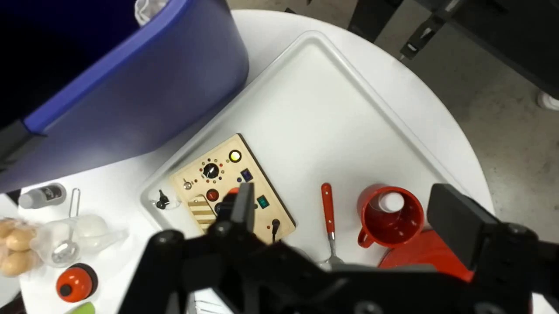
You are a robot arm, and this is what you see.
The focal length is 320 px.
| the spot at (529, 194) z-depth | 1239 millimetres |
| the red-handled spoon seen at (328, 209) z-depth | 574 millimetres |
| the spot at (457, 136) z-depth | 546 millimetres |
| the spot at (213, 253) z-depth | 110 millimetres |
